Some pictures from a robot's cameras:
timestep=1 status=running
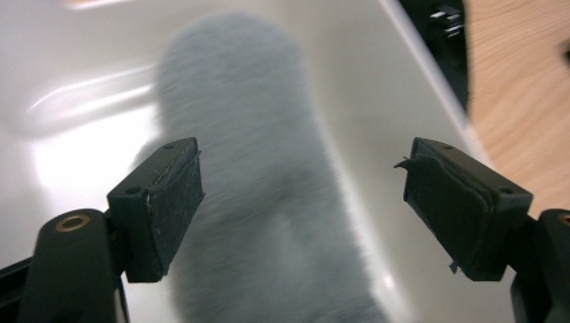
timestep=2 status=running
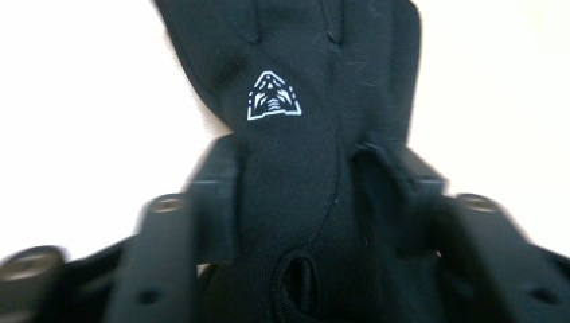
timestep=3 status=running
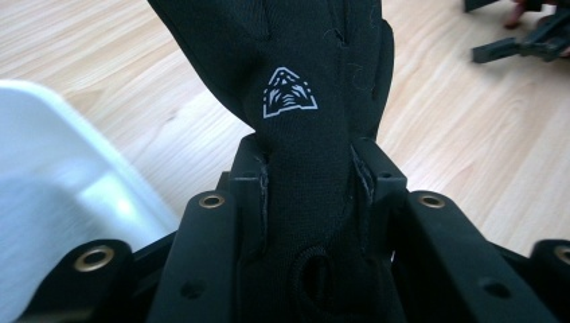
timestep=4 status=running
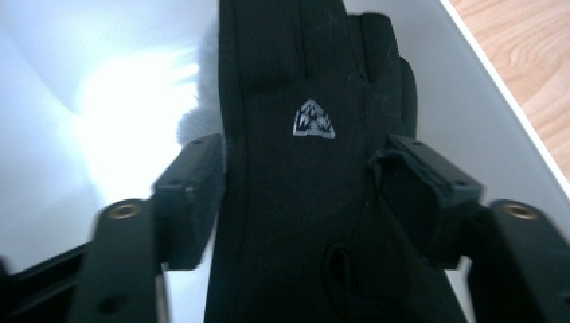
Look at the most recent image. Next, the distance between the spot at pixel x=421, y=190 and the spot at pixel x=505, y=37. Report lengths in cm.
26.3

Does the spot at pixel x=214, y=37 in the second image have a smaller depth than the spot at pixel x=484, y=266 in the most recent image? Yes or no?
no

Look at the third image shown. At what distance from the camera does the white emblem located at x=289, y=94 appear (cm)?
10.0

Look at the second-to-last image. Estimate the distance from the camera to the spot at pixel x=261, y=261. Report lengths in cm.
9.0

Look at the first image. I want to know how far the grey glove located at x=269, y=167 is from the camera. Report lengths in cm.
20.5

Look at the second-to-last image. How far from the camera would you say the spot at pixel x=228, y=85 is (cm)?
11.4

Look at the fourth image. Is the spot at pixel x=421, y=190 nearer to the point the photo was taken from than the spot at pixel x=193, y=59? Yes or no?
yes

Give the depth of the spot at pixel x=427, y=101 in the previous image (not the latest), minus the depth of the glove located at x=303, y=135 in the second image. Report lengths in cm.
21.4

